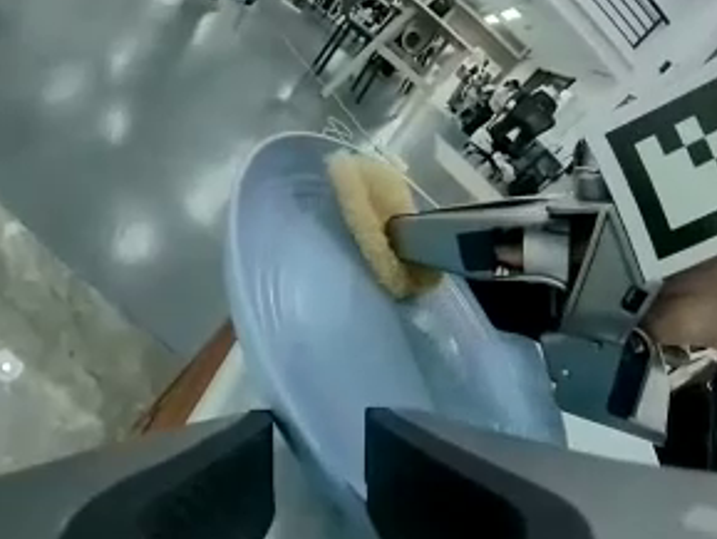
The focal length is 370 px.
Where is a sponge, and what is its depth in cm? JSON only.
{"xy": [370, 214], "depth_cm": 21.3}
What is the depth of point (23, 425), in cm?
57.9
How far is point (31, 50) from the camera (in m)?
0.855
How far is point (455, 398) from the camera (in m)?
0.174
